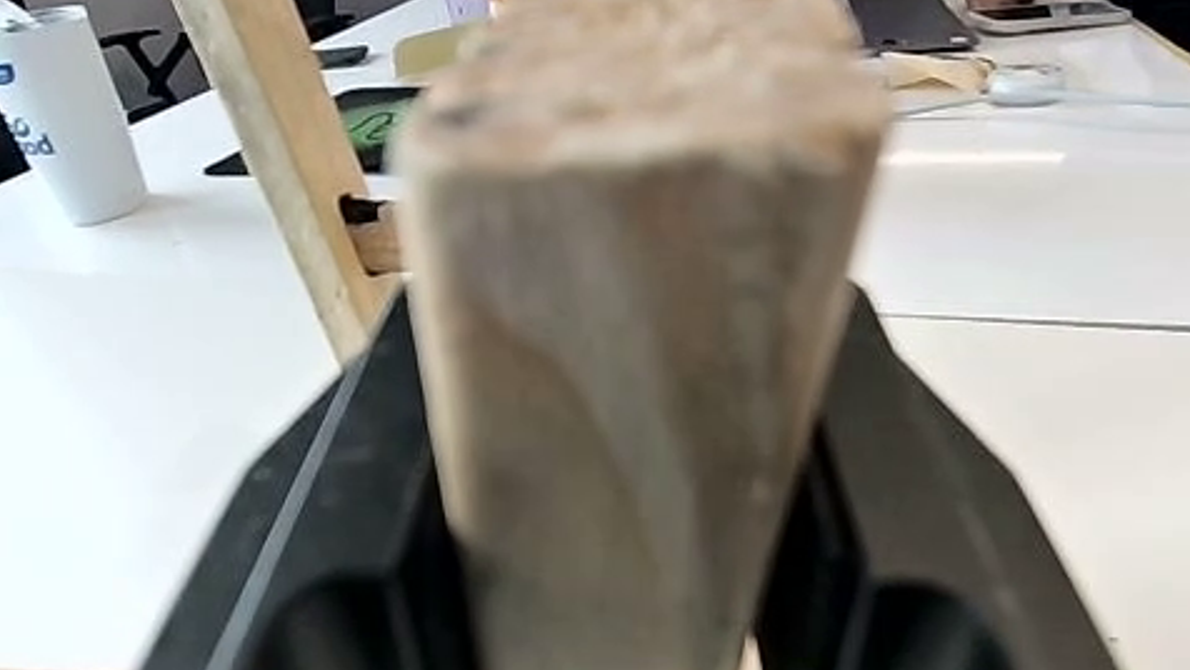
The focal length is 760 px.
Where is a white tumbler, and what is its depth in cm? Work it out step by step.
Location: (46, 71)
Edges: (26, 28), (101, 222)
Size in the image = √((101 − 26)² + (222 − 28)²) = 208 px
Real size ≈ 16.3 cm
Depth = focal length × real size / size in the image = 760 × 16.3 / 208 = 59.6 cm
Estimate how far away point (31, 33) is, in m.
0.585
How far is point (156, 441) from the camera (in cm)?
38.1
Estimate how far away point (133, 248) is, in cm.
59.6
